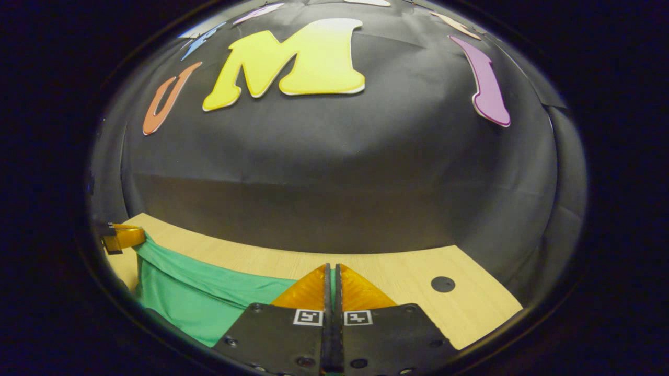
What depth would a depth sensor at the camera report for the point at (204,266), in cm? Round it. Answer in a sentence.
Along the camera's viewing axis, the point at (204,266) is 23cm out.

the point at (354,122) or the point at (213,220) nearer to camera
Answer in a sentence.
Between the point at (213,220) and the point at (354,122), the nearer to the camera turns out to be the point at (354,122).

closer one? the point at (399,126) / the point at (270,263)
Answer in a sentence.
The nearer to the camera, of the point at (399,126) and the point at (270,263), is the point at (399,126).

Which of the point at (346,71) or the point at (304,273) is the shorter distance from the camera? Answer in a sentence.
Between the point at (346,71) and the point at (304,273), the lens is nearest to the point at (346,71).

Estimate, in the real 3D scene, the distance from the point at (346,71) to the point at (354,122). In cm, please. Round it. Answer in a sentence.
distance from the point at (346,71) to the point at (354,122) is roughly 12cm

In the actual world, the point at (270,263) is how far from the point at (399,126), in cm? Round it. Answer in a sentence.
The straight-line distance between the point at (270,263) and the point at (399,126) is 38cm.

